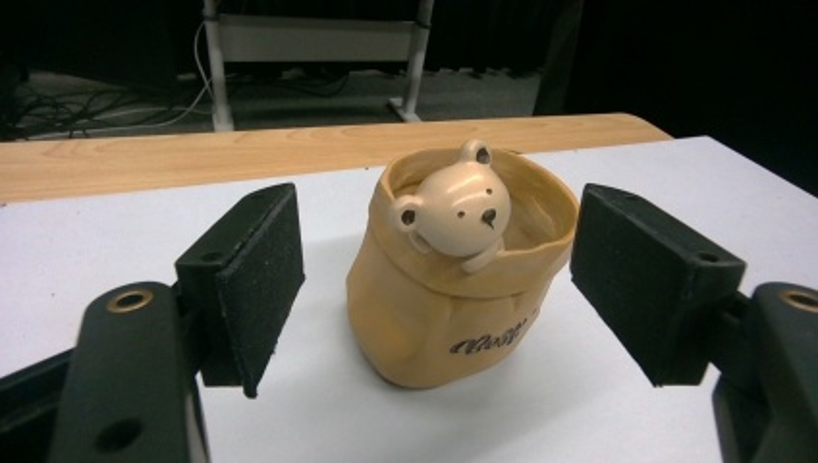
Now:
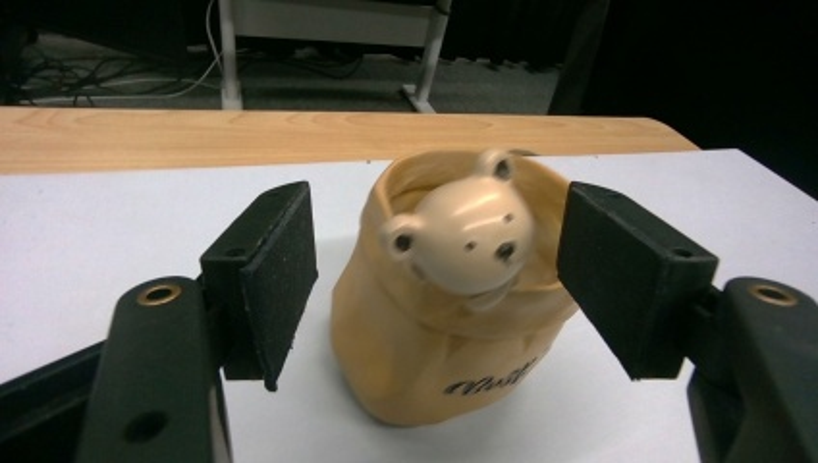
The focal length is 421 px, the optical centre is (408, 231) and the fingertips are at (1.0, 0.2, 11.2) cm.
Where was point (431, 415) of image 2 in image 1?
[441, 376]
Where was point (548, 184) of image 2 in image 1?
[526, 171]
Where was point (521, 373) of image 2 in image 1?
[515, 333]
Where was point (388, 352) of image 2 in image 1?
[400, 319]
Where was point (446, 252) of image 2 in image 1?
[443, 220]
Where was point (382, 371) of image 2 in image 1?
[396, 336]
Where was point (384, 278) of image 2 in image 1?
[393, 253]
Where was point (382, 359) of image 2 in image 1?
[396, 327]
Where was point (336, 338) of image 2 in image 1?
[353, 318]
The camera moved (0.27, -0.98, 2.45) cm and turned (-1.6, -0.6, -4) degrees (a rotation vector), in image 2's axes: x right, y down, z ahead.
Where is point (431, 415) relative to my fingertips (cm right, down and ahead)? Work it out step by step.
Match in image 1: (441, 376)
Lens distortion: small
Without the rotation = (441, 376) rotated by (1.6, 0.6, 4) degrees = (435, 365)
Parallax in y = 365 − 415 = -50 px
Pixels from centre = 365 − 231 = 134 px
Depth = (focal length × move down − pixels from centre × move ahead) / parallax = (421 × (-0.98) − 134 × 2.45) / (-50) = (-412.58 − 328.3) / (-50) = -740.88 / (-50) = 14.8 cm
Right of the camera = (x − centre x) × depth / focal length = (431 − 408) × 14.8 / 421 = 0.8 cm
Down from the camera = (y − centre y) × depth / focal length = (415 − 231) × 14.8 / 421 = 6.5 cm
From the fingertips = (right, down, depth) − fingertips = (0.8, 6.5, 14.8) − (1.0, 0.2, 11.2) = (-0.2, 6.3, 3.6) cm
If I closed now, would that point be between the fingertips? no
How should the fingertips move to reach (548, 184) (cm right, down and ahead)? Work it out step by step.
Match in image 1: (526, 171)
Lens distortion: small
Without the rotation = (526, 171) rotated by (1.6, 0.6, 4) degrees = (536, 167)
Parallax in y = 167 − 184 = -17 px
Pixels from centre = 167 − 231 = -64 px
Depth = (focal length × move down − pixels from centre × move ahead) / parallax = (421 × (-0.98) − (-64) × 2.45) / (-17) = (-412.58 − (-156.8)) / (-17) = -255.78 / (-17) = 15.0 cm
Right of the camera = (x − centre x) × depth / focal length = (548 − 408) × 15.0 / 421 = 5.0 cm
Down from the camera = (y − centre y) × depth / focal length = (184 − 231) × 15.0 / 421 = -1.7 cm
From the fingertips = (right, down, depth) − fingertips = (5.0, -1.7, 15.0) − (1.0, 0.2, 11.2) = (4.0, -1.9, 3.8) cm
If I closed now, would that point be between the fingertips? no
